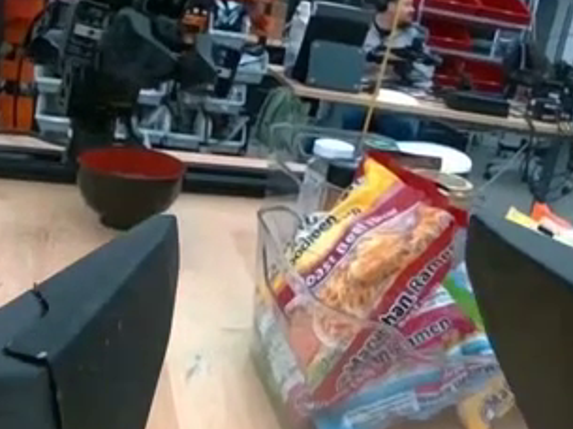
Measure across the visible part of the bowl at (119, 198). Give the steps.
Actual span ≈ 10.2 cm
Opposite edges: (79, 188), (181, 188)
Apparent span = 181 - 79 = 102 px
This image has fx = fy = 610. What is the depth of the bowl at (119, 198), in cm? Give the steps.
Distance from the camera = focal length * actual span / apparent span = 610 * 10.2 / 102 = 61.0 cm
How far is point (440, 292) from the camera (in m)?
0.354
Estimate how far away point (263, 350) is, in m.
0.426
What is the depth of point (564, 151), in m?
3.025
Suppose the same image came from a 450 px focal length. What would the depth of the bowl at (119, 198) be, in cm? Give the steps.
Distance from the camera = focal length * actual span / apparent span = 450 * 10.2 / 102 = 45.0 cm
